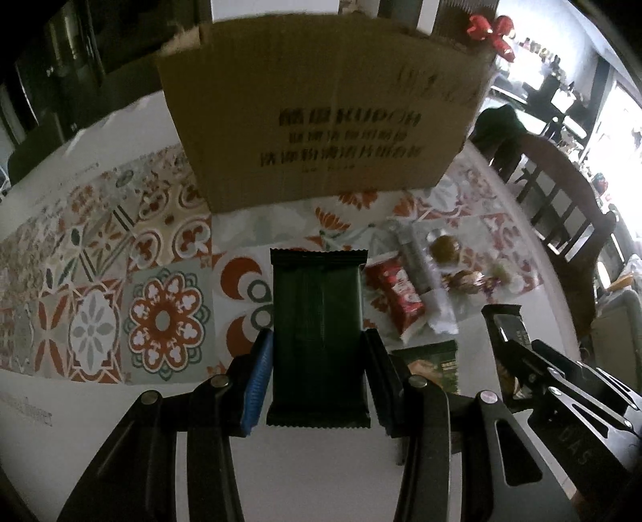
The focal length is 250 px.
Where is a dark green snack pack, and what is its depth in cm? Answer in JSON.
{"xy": [317, 317], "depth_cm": 11.9}
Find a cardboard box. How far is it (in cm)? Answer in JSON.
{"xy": [321, 109], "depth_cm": 13.1}
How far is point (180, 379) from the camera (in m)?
0.145
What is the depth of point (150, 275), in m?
0.178
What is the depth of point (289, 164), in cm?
17.2
